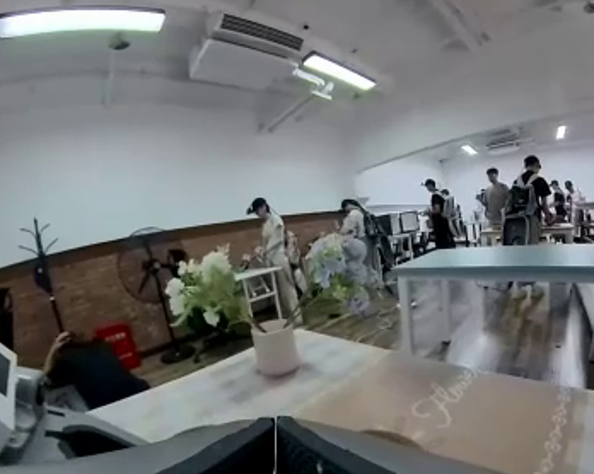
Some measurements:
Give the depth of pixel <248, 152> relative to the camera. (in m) roughly 3.61m
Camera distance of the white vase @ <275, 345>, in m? roughly 0.44m
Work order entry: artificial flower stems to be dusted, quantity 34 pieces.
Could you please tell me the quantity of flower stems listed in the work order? 34 pieces
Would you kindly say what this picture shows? It shows a flower pot on a table in a bright workspace where several people stand near tables in the background.
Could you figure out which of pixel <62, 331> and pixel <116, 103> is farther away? pixel <116, 103>
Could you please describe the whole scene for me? This is a wide-angle view of a large indoor room with white upper walls, a brick lower wall and bright ceiling lights. A pot of pale flowers stands on a table in the foreground, with a dark gripper at the bottom edge. Several people, some wearing caps and backpacks, are standing among tables further back, and a large black fan and a coat stand are by the wall.
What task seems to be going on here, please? It's unclear; people are standing at tables.
